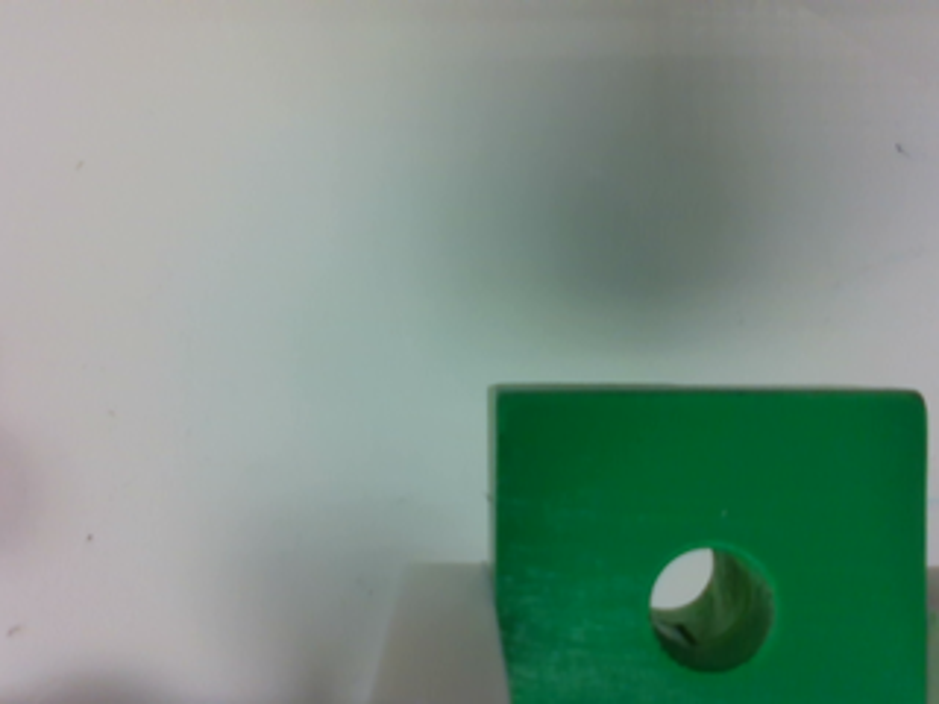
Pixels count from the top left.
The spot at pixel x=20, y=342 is 0.000 metres above the work surface.
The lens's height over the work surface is 0.227 metres.
